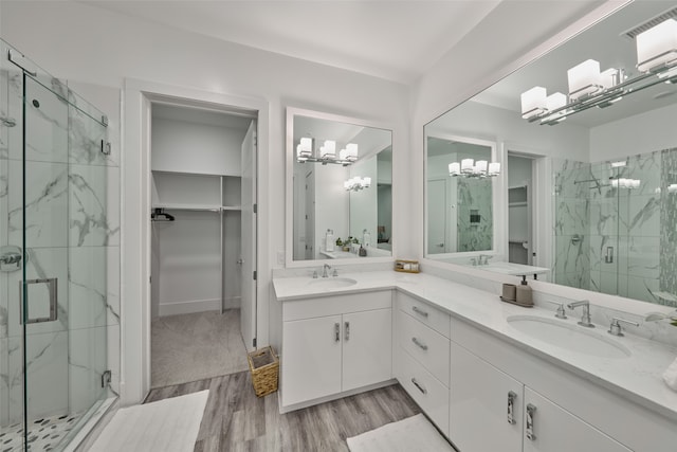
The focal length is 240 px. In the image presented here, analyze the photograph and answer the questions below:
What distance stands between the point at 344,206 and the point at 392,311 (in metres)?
1.11

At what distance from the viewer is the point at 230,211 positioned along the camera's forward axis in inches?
144

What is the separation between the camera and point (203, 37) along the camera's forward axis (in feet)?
6.42

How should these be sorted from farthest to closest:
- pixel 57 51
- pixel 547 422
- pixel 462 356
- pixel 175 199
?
pixel 175 199, pixel 57 51, pixel 462 356, pixel 547 422

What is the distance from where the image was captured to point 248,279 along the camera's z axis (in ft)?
7.80

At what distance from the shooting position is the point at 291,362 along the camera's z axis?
1.65 m

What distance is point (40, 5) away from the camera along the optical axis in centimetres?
161

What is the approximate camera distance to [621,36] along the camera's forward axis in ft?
3.67

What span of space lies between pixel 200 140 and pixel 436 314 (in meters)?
3.56

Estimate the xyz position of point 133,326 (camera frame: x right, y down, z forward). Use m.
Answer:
(-1.52, 0.74, 1.77)

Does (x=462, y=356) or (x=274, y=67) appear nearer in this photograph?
(x=462, y=356)

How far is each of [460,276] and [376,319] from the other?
81cm

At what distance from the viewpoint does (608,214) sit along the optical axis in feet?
3.85

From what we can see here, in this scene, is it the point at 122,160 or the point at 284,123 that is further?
the point at 284,123

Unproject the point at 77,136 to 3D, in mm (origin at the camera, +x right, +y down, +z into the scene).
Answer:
(-1780, -614, 1630)

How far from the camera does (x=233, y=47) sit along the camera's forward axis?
80.4 inches

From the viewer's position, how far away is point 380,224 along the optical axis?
2.54 meters

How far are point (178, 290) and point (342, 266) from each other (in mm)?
2632

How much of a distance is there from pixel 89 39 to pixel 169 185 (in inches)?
76.9

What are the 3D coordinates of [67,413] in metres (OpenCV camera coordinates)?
(-1.76, 1.21, 1.55)

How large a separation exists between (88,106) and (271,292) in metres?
1.88

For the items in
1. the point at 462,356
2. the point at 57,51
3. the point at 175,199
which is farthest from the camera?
the point at 175,199
